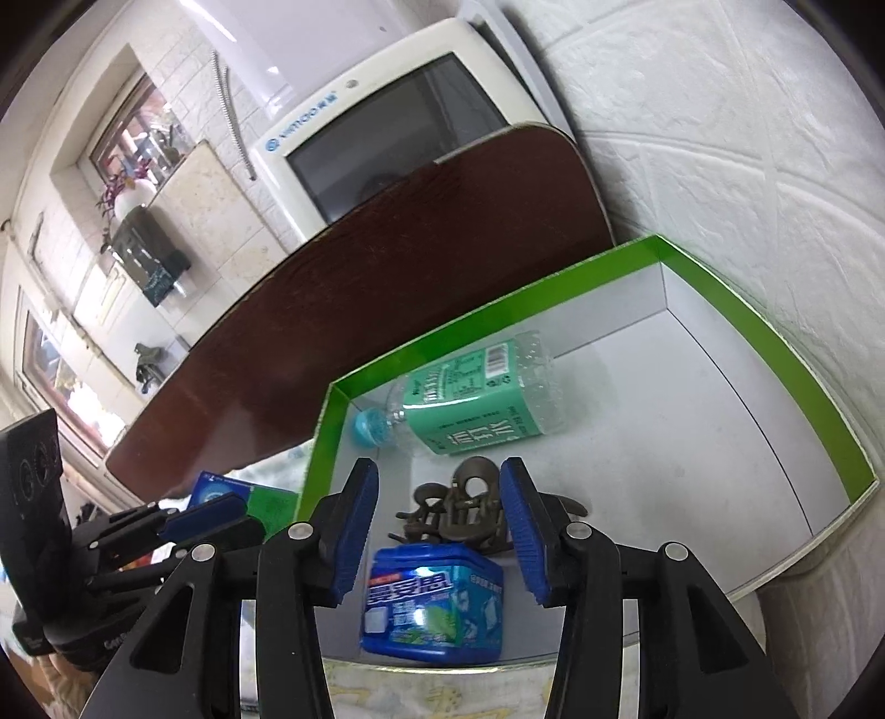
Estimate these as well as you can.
**If the robot picked up the bottle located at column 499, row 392 and carried it to the blue pack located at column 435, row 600, would that object end up farther from the camera or closer to it than where it started?**
Closer.

**For reaching the blue pack, does the bottle go up or down in the picture?**
Down.

**Would a finger opening of 1.4 inches be too small for the bottle? Write 1 for yes and 0 for no.**
1

